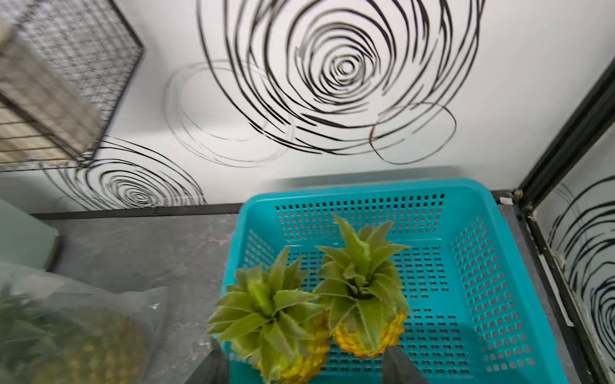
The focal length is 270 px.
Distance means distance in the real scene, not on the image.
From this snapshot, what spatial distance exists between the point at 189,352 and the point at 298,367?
0.719 ft

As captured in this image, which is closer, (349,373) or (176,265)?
(349,373)

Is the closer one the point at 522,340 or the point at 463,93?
the point at 522,340

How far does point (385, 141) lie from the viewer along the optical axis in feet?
1.43

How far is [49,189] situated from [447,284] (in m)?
0.81

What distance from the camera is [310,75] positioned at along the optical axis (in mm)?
360

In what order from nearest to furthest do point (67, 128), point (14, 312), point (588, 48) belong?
point (67, 128), point (14, 312), point (588, 48)

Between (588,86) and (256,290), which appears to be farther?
(588,86)

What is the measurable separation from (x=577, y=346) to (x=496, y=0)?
17.57 inches

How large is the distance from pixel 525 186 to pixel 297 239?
15.85 inches

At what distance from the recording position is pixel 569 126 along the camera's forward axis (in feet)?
1.24

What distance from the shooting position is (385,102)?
383 millimetres

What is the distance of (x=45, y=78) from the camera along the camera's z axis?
206mm

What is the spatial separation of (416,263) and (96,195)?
2.210 feet

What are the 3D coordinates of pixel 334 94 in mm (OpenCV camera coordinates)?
(37, -123, 380)

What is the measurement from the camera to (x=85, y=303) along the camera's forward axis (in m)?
0.32

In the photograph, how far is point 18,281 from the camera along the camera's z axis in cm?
27.8

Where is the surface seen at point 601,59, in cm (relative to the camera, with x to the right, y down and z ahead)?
(33.4, -14.0, 31.9)

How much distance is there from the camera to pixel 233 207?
575 mm

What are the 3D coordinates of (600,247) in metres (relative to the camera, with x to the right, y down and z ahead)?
(0.393, 0.071, 0.366)

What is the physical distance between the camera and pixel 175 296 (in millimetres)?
470

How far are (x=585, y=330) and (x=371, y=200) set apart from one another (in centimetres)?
34.9

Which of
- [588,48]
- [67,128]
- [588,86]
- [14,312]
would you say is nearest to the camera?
[67,128]
